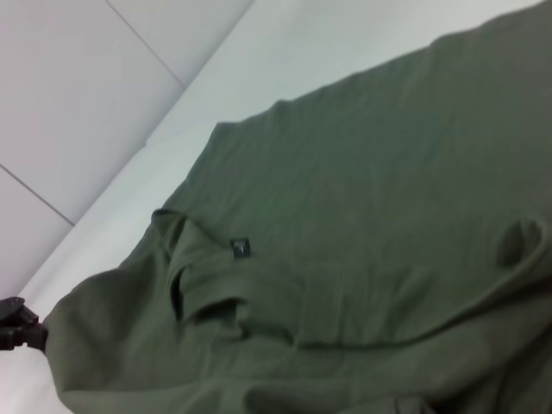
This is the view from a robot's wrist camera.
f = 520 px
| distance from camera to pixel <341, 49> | 65.7 cm |
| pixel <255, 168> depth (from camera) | 57.2 cm |
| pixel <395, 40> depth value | 56.5 cm |
